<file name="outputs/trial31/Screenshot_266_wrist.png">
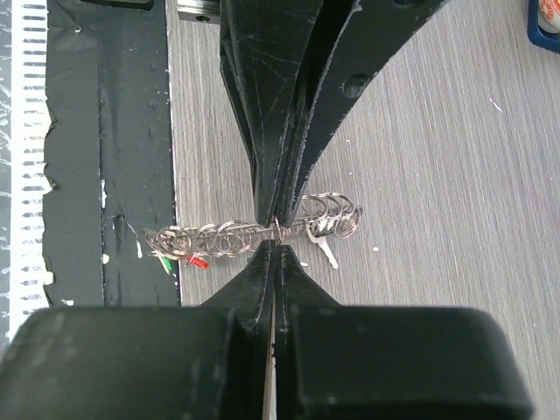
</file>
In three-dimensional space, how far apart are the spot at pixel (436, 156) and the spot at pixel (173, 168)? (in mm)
~276 millimetres

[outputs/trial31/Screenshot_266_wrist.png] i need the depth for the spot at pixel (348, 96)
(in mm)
~108 millimetres

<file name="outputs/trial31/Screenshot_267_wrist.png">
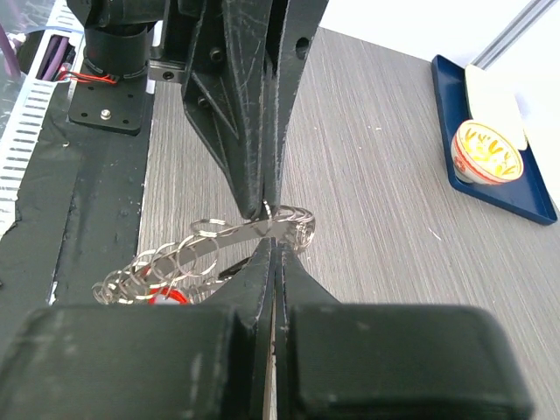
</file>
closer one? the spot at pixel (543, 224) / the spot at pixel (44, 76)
The spot at pixel (44, 76)

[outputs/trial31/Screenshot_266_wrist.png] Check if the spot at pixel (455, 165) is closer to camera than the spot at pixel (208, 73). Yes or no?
No

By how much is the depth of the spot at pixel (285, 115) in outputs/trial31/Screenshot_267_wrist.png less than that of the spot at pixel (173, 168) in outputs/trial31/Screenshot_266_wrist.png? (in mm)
147 millimetres

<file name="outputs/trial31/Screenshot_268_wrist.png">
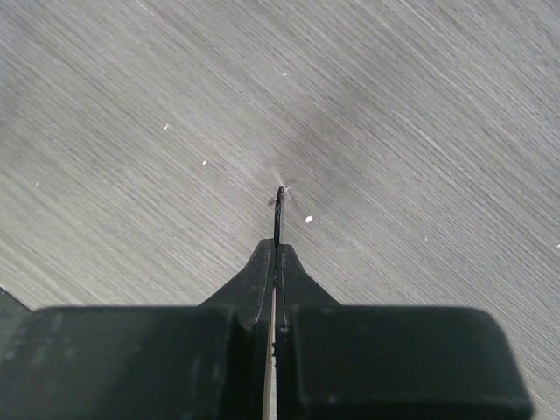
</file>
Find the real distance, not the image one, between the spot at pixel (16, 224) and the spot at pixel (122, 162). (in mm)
~93 millimetres

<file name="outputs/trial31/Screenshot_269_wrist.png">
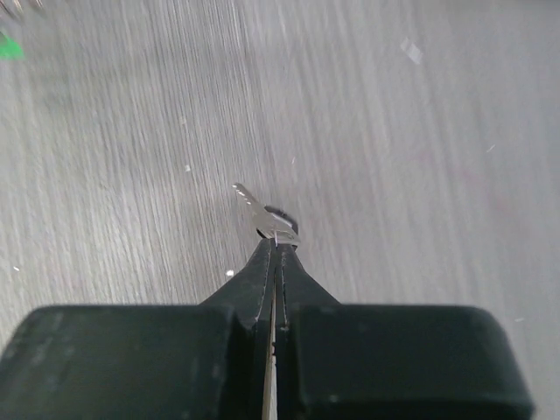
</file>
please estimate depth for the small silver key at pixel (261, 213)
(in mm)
~253 millimetres

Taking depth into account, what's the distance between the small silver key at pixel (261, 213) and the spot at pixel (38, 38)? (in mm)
~189 millimetres

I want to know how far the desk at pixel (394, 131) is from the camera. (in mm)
~284 millimetres

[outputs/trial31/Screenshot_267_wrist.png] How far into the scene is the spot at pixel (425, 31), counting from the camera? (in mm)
~726 millimetres

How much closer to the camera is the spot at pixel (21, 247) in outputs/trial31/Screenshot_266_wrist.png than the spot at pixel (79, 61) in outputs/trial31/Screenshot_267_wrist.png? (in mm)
122 millimetres

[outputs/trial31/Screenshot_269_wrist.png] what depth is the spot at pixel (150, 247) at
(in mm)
~234 millimetres

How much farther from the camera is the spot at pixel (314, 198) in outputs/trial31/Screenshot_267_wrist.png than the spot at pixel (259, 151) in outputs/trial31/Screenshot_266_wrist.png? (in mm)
296 millimetres

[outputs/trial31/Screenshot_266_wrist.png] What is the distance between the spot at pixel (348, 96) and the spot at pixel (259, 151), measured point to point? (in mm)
~36 millimetres

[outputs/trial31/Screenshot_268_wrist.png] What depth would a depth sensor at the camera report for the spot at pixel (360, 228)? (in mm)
~234 millimetres

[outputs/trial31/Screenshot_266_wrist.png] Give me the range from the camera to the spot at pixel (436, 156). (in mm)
~375 millimetres

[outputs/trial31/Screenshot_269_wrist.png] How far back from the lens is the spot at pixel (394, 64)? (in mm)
~288 millimetres

